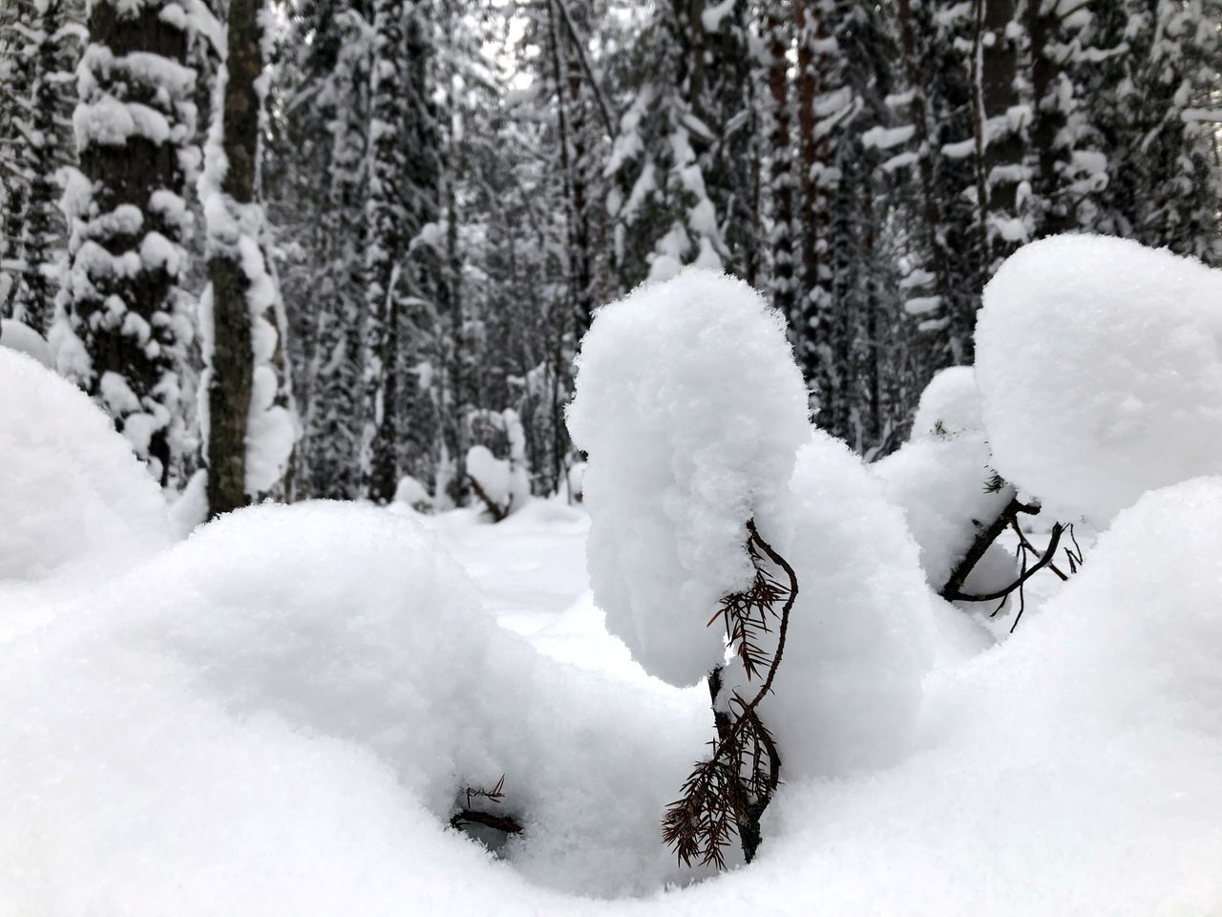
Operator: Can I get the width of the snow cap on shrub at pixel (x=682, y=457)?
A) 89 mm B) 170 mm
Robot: B) 170 mm
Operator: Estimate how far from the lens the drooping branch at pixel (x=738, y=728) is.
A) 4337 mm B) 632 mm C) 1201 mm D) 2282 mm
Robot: B) 632 mm
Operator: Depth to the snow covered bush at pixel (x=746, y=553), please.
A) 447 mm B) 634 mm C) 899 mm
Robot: B) 634 mm
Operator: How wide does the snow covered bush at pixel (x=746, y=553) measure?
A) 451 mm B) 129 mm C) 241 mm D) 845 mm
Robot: C) 241 mm
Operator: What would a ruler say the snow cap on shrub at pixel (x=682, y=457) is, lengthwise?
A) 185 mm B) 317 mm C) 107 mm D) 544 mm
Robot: B) 317 mm
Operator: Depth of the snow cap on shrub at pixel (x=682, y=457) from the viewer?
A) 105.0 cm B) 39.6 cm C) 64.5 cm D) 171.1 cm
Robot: C) 64.5 cm
